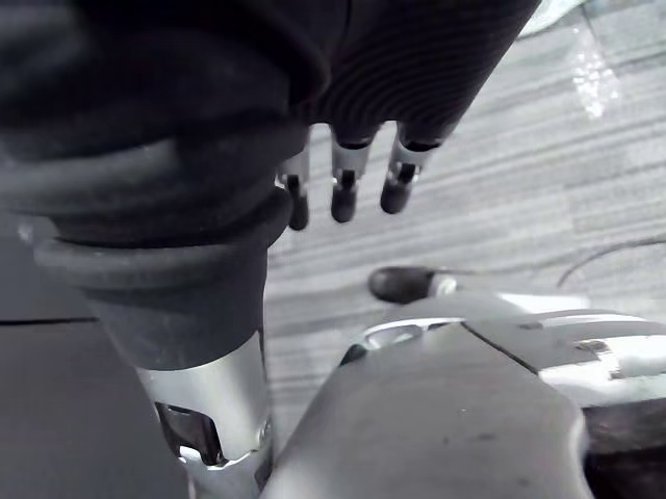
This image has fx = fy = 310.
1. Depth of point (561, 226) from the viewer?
Depth: 0.521 metres.
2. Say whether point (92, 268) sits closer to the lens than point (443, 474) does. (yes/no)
Yes
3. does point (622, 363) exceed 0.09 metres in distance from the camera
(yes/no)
Yes
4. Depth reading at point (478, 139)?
Close to 0.553 metres.
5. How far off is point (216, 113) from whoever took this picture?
The depth is 0.044 metres.
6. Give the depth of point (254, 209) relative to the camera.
About 0.062 metres.
